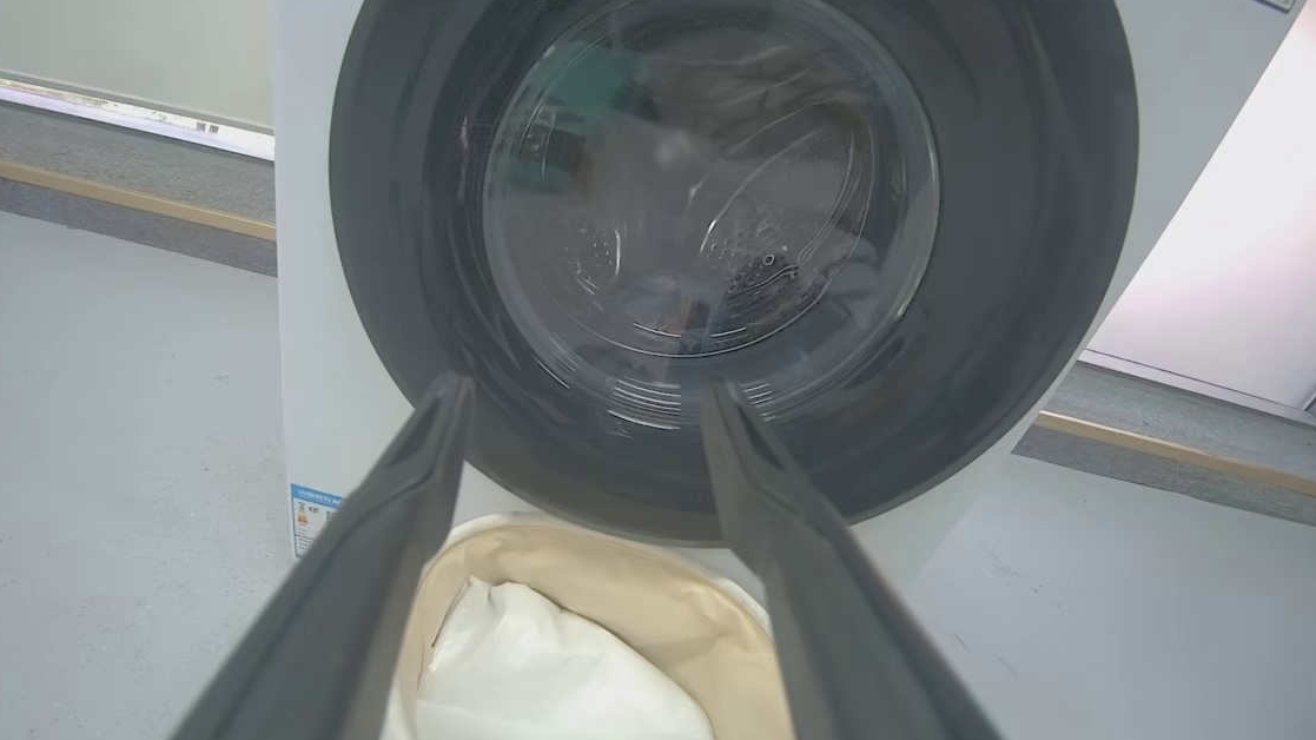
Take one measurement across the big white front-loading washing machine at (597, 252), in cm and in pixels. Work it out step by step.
Actual size ≈ 59.4 cm
Edges: (279, 252), (1146, 252)
Size in the image = 1146 - 279 = 867 px
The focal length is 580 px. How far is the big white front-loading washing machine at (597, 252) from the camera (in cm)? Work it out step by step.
Distance from the camera = focal length × actual size / size in the image = 580 × 59.4 / 867 = 39.7 cm
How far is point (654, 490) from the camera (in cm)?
45.0
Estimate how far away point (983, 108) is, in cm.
31.3
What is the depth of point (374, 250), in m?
0.385
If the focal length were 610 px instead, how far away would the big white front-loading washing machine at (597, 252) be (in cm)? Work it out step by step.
Distance from the camera = focal length × actual size / size in the image = 610 × 59.4 / 867 = 41.8 cm
